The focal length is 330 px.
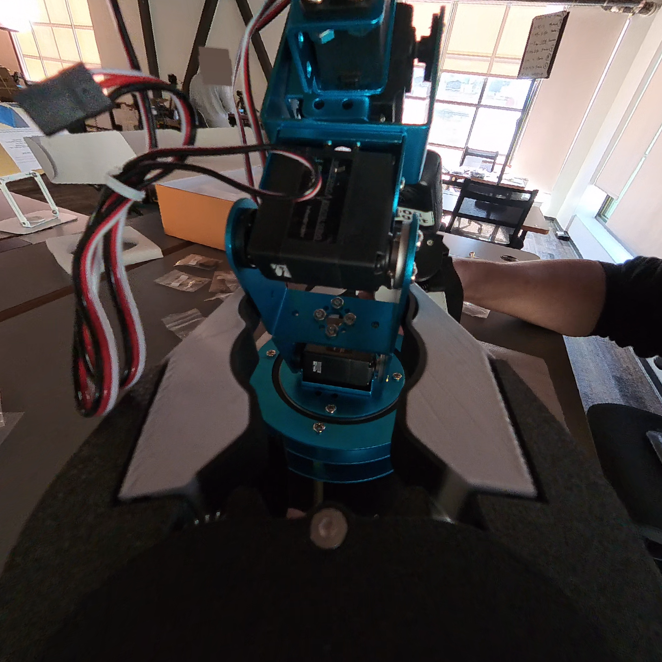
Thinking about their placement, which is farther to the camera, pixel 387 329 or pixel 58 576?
pixel 387 329

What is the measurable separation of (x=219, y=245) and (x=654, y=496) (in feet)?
4.459

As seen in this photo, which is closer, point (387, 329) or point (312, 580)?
point (312, 580)

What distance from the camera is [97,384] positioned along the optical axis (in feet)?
0.300

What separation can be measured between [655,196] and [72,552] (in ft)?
14.150

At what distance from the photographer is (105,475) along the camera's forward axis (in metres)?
0.064

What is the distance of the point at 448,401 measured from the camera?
0.080m

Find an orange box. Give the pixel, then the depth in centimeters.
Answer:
(192, 214), 52.6 centimeters

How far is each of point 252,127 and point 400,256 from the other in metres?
0.075

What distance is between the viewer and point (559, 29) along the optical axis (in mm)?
1868

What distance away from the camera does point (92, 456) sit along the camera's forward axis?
0.222ft

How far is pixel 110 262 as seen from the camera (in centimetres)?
8.5

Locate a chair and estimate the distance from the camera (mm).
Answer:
(660, 454), 1077 mm

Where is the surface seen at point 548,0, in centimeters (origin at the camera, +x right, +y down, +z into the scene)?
(280.5, -429.0, 401.5)

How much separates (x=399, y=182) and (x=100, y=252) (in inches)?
3.29

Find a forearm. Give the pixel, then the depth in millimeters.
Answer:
[534, 290], 391 millimeters

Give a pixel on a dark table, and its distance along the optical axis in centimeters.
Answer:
(27, 349), 31.8 centimeters

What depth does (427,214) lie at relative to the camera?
9.42 inches

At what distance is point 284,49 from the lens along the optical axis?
0.100 m

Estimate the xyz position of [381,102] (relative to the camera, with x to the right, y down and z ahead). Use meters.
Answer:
(0.017, -0.075, 0.103)

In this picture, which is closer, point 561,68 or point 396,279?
point 396,279
